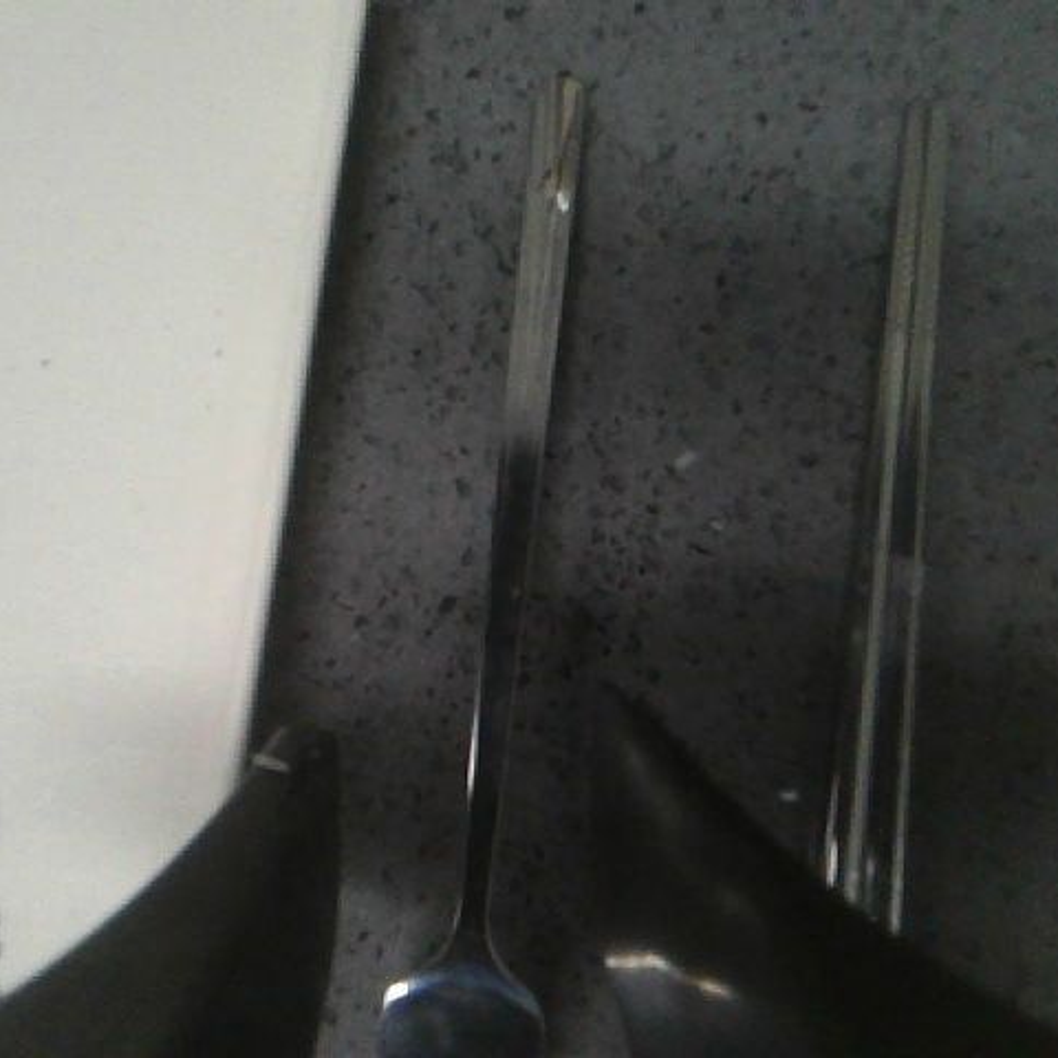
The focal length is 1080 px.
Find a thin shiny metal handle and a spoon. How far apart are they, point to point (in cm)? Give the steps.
Thin shiny metal handle: pixel (552, 186), depth ≈ 18.3 cm
Spoon: pixel (463, 1008), depth ≈ 15.8 cm
Offset across the image ≈ 12.7 cm
Depth offset = 18.3 − 15.8 = 2.5 cm
Straight-line distance = √(offset across the image² + depth offset²) = √(12.7² + 2.5²) = 12.9 cm
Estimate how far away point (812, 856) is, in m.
0.17
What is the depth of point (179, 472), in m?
0.18
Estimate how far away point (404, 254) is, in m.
0.18
